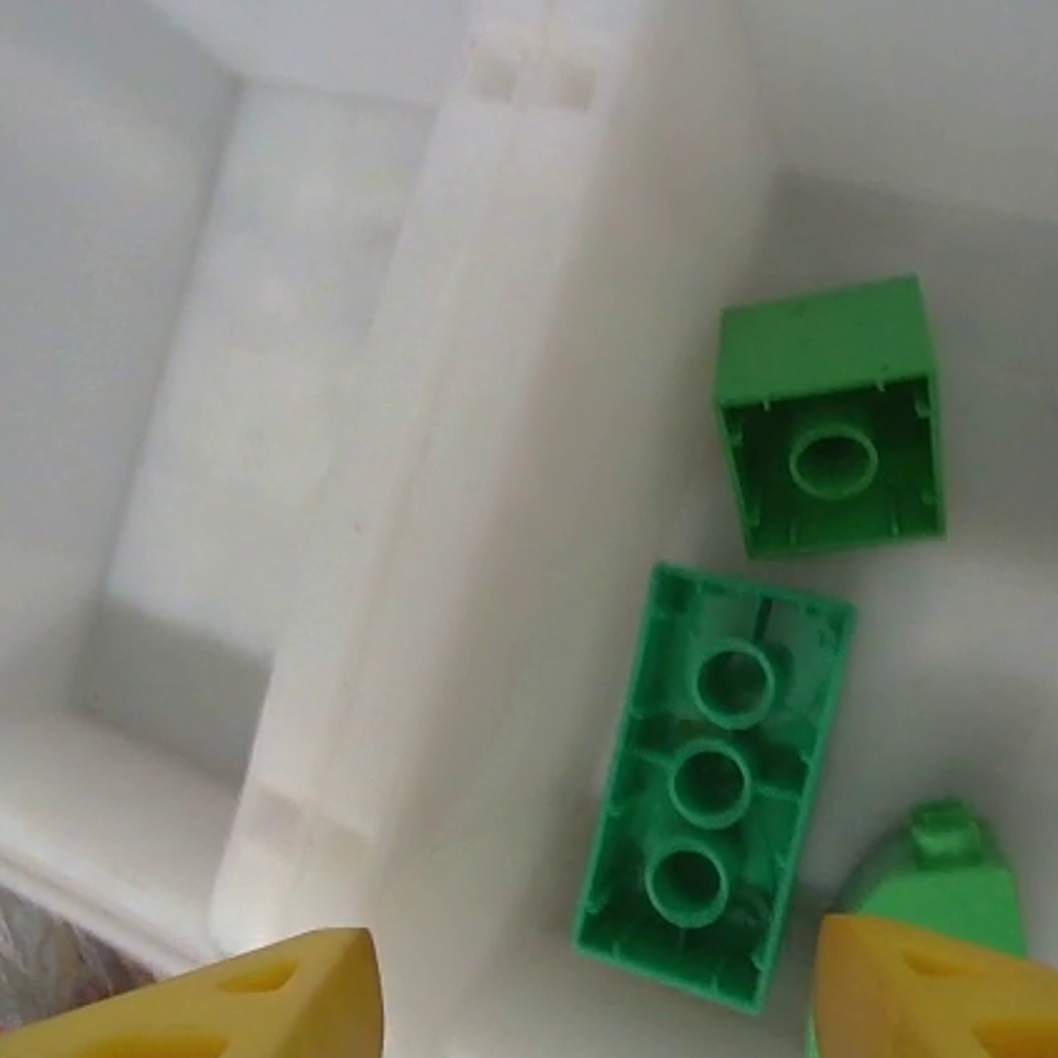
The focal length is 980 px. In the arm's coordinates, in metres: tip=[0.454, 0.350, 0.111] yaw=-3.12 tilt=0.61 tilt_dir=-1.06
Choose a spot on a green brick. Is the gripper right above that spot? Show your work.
Green brick: pixel (938, 873)
Where the gripper would land: (714, 866)
Offset right in the picture ≈ 0.032 m
Offset up in the picture ≈ 0.000 m
Picture right, in the arm's axes = (cos(yaw), sin(yaw)) = (cos(-3.12), sin(-3.12)) = (-1.000, -0.022)
Picture up, in the arm's axes = (-sin(yaw), cos(yaw)) = (0.022, -1.000)
Move = offset right · picture right + offset up · picture up = 0.032 · (-1.000, -0.022) + 0.000 · (0.022, -1.000) = (-0.032, -0.001) m
New position = tip + move = (0.454, 0.350) + (-0.032, -0.001) = (0.422, 0.349) m
Length of the move = √((-0.032)² + (-0.001)²) = 0.032 m
Lined up (within 0.02 m)? 0.032 ≥ 0.02, so no
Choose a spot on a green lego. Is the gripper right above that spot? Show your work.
Green lego: pixel (743, 660)
Where the gripper would land: (714, 866)
Offset right in the picture ≈ 0.005 m
Offset up in the picture ≈ 0.031 m
Picture right, in the arm's axes = (cos(yaw), sin(yaw)) = (cos(-3.12), sin(-3.12)) = (-1.000, -0.022)
Picture up, in the arm's axes = (-sin(yaw), cos(yaw)) = (0.022, -1.000)
Move = offset right · picture right + offset up · picture up = 0.005 · (-1.000, -0.022) + 0.031 · (0.022, -1.000) = (-0.004, -0.031) m
New position = tip + move = (0.454, 0.350) + (-0.004, -0.031) = (0.450, 0.319) m
Length of the move = √((-0.004)² + (-0.031)²) = 0.031 m
Lined up (within 0.02 m)? 0.031 ≥ 0.02, so no
